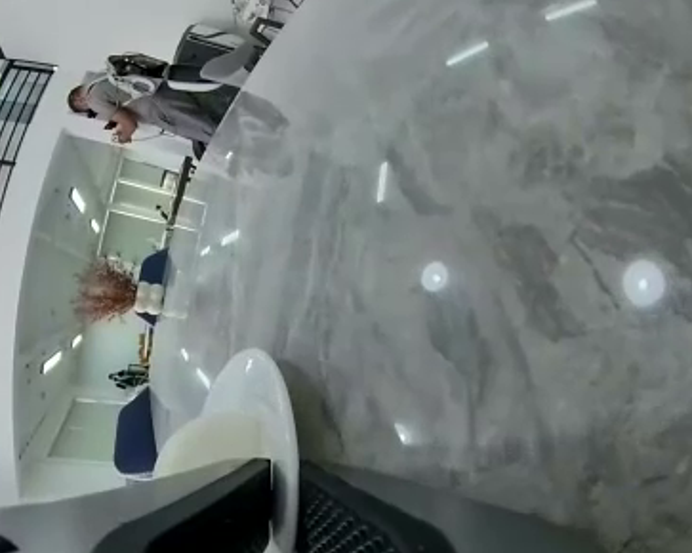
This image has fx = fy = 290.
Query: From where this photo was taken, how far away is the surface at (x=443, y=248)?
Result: Depth: 0.094m.
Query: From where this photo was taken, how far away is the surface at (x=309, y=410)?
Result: Depth: 0.121m.
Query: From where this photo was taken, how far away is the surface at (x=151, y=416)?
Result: Depth: 0.600m.
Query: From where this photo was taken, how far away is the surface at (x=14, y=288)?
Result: Depth: 2.153m.
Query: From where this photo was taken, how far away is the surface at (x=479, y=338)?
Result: Depth: 0.078m.
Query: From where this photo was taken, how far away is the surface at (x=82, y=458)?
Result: Depth: 3.075m.
